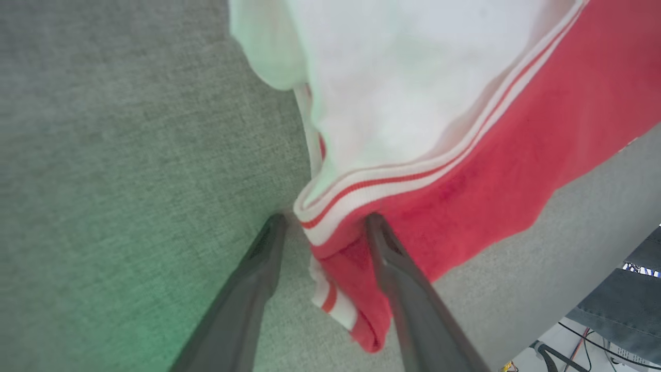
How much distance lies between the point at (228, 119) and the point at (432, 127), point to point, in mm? 75
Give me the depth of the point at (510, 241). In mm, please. 131
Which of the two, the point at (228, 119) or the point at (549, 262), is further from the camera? point at (549, 262)
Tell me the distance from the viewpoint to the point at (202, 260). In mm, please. 82
